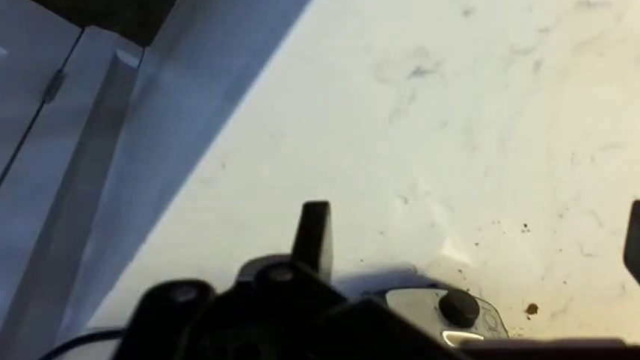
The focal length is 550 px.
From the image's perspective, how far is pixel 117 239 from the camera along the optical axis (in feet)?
1.442

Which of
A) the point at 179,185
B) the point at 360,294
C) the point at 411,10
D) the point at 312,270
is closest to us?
the point at 312,270

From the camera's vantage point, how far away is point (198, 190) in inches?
13.52

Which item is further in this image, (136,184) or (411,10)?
(136,184)

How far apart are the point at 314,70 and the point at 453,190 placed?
0.435 feet

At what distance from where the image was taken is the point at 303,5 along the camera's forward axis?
0.953 feet

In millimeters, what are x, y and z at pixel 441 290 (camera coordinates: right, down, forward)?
(90, 83, 401)

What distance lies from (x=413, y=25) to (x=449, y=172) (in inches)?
4.25

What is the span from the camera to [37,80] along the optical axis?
0.971 meters

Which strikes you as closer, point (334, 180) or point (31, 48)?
point (334, 180)

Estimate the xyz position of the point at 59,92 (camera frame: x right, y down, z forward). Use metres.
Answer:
(-0.430, -0.146, 0.966)

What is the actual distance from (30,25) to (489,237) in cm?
99.9

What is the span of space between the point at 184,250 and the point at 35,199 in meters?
0.494

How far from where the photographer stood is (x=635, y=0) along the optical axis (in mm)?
304

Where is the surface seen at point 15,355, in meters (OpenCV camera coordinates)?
(-0.310, 0.181, 0.604)

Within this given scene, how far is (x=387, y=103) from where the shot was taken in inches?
12.81

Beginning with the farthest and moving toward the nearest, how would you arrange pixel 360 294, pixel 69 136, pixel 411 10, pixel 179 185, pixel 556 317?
pixel 69 136, pixel 556 317, pixel 360 294, pixel 179 185, pixel 411 10

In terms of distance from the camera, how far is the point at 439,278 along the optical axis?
1.388ft

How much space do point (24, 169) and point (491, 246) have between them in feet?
2.192

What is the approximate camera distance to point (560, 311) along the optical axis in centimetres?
47.3

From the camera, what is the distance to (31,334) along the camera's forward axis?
63.0 cm

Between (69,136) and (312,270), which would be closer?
(312,270)

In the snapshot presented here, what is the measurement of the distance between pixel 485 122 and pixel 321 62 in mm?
114
